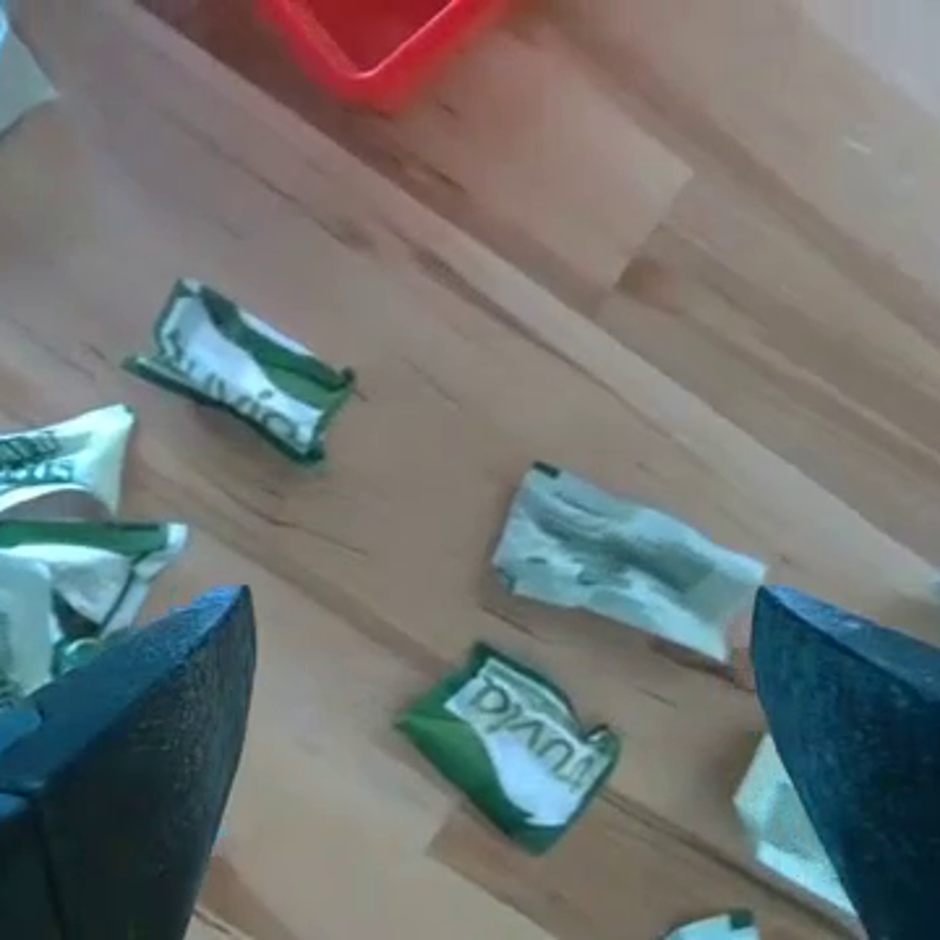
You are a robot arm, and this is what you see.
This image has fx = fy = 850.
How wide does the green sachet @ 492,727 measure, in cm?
Approximately 4.7 cm.
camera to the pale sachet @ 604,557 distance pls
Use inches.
8.1 in, roughly.
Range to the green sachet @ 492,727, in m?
Depth: 0.205 m.
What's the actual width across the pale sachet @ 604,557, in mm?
I'd say 27 mm.
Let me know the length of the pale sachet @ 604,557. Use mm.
59 mm end to end.
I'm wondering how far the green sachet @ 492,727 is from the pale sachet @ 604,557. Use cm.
Around 4.9 cm.
